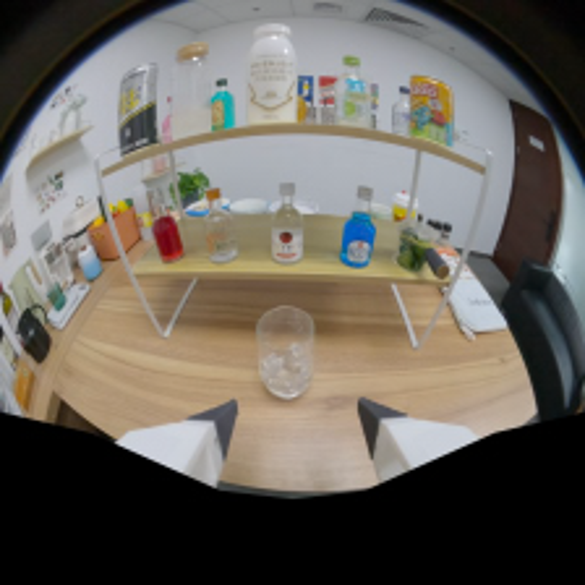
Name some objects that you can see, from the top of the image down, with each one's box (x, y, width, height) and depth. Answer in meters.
two-tier wooden shelf rack: [94, 123, 400, 224]; 0.347 m
green potted plant: [170, 167, 39, 39]; 1.238 m
clear glass bottle: [272, 183, 31, 81]; 0.248 m
blue liquid bottle: [340, 185, 36, 84]; 0.252 m
clear glass bottle: [204, 188, 34, 76]; 0.259 m
red liquid bottle: [149, 191, 34, 73]; 0.265 m
clear glass cup: [256, 306, 57, 94]; 0.290 m

